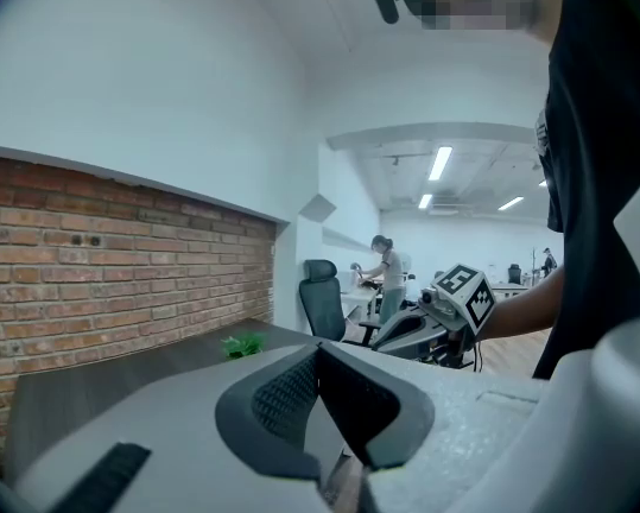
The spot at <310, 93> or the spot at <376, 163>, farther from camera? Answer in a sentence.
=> Of the spot at <310, 93> and the spot at <376, 163>, the more remote from the camera is the spot at <376, 163>.
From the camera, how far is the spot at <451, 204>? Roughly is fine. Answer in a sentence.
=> The spot at <451, 204> has a depth from the camera of 442 centimetres.
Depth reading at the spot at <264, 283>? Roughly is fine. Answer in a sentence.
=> From the lens, the spot at <264, 283> is about 121 centimetres away.
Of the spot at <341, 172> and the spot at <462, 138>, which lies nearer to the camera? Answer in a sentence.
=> Of the spot at <341, 172> and the spot at <462, 138>, the lower depth value goes to the spot at <462, 138>.
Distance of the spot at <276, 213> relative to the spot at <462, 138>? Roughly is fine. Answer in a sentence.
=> The real-world distance between the spot at <462, 138> and the spot at <276, 213> is approximately 150 centimetres.
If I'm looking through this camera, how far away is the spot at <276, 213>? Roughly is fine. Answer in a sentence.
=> The distance from the camera to the spot at <276, 213> is 110 centimetres.
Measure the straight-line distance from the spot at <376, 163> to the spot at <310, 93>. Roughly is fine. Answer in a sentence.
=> The estimated distance from the spot at <310, 93> to the spot at <376, 163> is 239 centimetres.
